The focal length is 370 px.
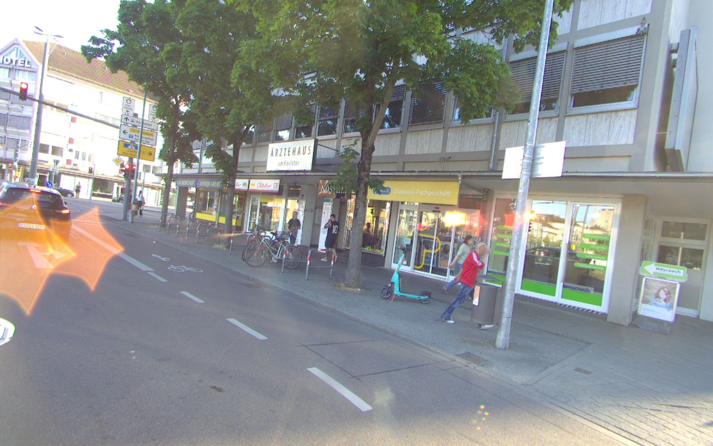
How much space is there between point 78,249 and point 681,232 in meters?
19.8

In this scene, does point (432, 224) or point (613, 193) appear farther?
point (432, 224)

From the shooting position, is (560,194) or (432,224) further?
(432,224)

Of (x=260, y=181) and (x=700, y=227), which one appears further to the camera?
(x=260, y=181)

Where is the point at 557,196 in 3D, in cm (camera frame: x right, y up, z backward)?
(542, 95, -998)

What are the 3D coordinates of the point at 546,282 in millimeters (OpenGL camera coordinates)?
(5193, -1303, -10116)

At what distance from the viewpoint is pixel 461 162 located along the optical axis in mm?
12123

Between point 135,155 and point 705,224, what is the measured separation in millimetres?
26449

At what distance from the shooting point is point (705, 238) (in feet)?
42.0

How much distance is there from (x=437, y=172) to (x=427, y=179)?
6.75 ft

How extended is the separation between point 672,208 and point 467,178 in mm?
5691

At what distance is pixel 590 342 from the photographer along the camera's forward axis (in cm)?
687

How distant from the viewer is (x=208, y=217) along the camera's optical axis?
2479cm

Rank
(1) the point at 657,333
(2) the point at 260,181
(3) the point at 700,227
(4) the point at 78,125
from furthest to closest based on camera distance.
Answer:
(4) the point at 78,125 > (2) the point at 260,181 > (3) the point at 700,227 > (1) the point at 657,333

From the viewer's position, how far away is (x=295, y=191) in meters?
19.0

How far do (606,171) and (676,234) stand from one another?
712 cm

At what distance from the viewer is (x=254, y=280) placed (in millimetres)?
8990

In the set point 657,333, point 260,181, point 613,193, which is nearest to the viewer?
point 657,333

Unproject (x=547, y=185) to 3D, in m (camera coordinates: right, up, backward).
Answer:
(4.70, 1.13, -9.08)

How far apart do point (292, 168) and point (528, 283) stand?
32.9 ft

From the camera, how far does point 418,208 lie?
13108 millimetres

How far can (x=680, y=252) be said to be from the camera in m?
11.7

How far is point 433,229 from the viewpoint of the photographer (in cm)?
1548
